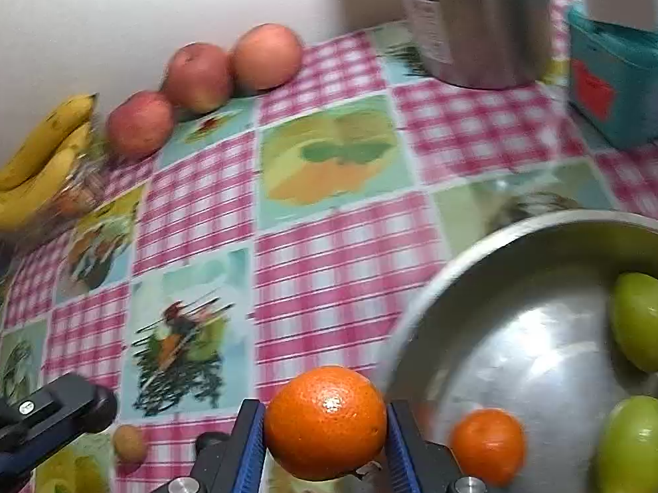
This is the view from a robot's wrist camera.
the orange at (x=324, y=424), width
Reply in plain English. Somewhere near 1.3 inches.
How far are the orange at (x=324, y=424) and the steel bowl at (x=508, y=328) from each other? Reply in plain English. Best guess: 5.5 inches.
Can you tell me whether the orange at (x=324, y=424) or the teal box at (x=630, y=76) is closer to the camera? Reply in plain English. The orange is nearer the lens.
